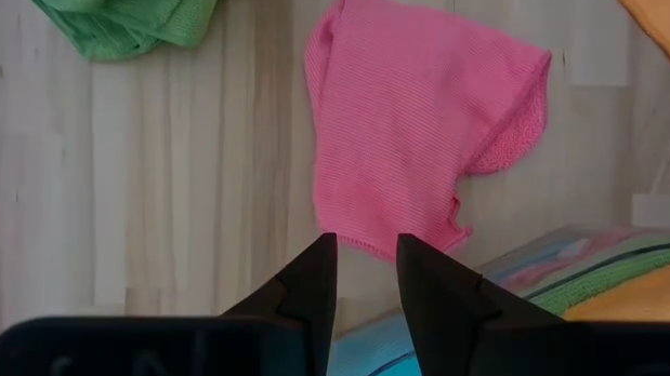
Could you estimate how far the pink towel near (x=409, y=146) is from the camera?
21.3 centimetres.
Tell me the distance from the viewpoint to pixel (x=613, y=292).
16.1 centimetres.
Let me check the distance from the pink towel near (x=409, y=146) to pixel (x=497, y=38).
10.8 centimetres.
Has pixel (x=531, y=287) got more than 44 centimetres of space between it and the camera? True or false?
False.
